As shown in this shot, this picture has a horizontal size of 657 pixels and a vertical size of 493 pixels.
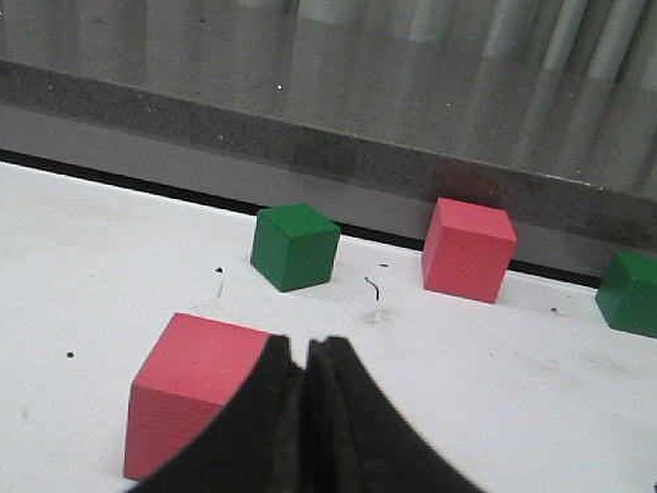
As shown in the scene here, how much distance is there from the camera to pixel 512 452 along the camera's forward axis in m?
0.37

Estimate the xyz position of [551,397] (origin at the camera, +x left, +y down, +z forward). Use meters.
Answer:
(-0.149, 0.101, 0.428)

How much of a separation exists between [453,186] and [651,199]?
6.42 inches

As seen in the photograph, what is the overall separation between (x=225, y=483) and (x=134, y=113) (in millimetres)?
537

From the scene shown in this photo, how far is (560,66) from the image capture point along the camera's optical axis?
1.10m

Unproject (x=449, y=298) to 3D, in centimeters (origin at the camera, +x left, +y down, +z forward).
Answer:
(-9.9, 4.2, 51.8)

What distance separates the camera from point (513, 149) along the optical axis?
596mm

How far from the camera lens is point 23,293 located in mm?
418

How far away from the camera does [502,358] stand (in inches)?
17.98

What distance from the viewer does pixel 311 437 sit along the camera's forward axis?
107 millimetres

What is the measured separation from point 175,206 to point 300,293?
166 millimetres

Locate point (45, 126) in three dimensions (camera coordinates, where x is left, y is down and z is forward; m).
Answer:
(0.261, -0.111, 0.576)

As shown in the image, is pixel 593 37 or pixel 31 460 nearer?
pixel 31 460

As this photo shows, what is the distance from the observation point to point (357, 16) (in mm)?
1128

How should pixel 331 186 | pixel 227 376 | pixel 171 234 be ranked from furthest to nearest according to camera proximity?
pixel 331 186 → pixel 171 234 → pixel 227 376

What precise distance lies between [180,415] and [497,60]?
3.113 ft

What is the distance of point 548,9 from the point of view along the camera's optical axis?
1.09 m

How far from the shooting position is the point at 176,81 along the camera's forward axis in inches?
23.31

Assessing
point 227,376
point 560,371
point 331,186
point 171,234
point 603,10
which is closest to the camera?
point 227,376

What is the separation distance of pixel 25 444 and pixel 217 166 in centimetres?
31.8

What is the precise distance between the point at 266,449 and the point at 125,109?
53.2 cm

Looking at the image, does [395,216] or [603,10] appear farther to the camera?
[603,10]

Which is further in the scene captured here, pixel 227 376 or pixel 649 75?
pixel 649 75
